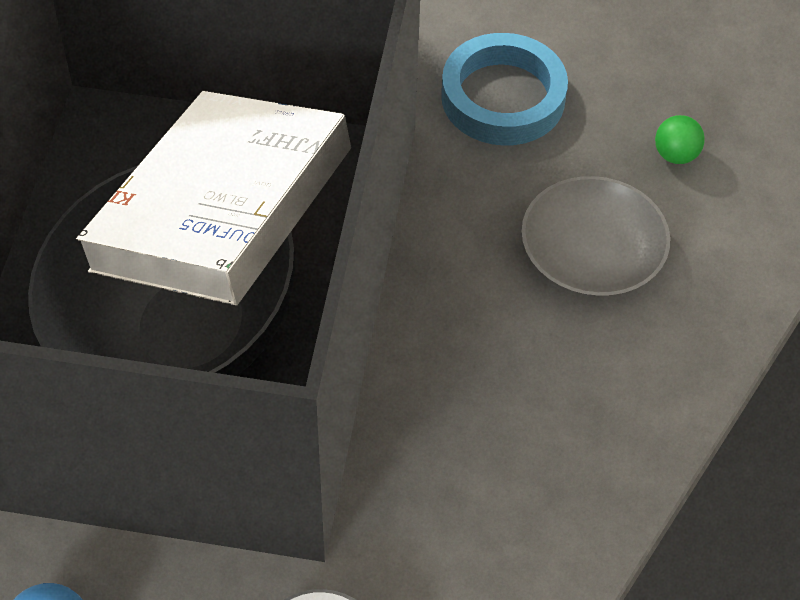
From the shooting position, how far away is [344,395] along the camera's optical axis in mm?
1064

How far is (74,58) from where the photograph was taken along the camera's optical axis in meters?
1.30

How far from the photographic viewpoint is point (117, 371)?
3.029ft

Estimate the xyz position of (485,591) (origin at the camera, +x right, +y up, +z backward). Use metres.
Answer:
(0.059, -0.200, -1.084)

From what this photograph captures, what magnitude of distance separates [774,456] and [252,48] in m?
1.01

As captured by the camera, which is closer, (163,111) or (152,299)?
(152,299)

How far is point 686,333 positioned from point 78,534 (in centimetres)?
47.6

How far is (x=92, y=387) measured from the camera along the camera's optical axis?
3.097 feet

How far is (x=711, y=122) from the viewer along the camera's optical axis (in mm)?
1326

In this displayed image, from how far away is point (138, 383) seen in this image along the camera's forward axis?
3.054 ft

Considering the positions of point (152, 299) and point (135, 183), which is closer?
point (135, 183)

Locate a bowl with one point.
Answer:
[596, 235]

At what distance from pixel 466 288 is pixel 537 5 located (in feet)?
1.03

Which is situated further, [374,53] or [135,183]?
[374,53]

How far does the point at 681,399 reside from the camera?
1.17m

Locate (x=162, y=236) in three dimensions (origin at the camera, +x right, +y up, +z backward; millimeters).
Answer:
(-159, 43, -1058)

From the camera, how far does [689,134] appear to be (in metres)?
1.27

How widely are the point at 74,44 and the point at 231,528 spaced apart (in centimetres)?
44.9
